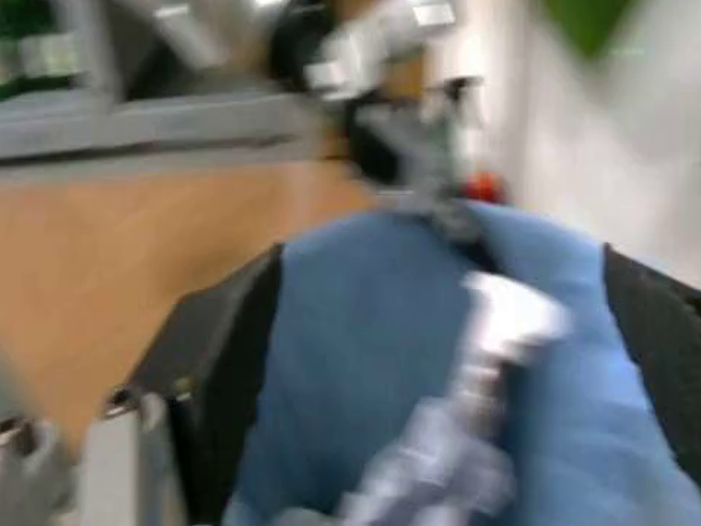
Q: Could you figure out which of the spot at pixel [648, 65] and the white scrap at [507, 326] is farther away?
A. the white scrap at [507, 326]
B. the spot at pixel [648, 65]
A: B
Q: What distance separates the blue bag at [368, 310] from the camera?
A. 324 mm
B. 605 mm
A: A
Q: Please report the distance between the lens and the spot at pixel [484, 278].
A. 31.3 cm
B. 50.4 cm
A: A
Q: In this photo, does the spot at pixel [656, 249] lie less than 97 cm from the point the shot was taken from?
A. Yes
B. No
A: A
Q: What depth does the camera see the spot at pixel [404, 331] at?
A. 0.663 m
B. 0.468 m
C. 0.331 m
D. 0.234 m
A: C
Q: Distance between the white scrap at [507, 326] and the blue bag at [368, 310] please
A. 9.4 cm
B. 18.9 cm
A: A
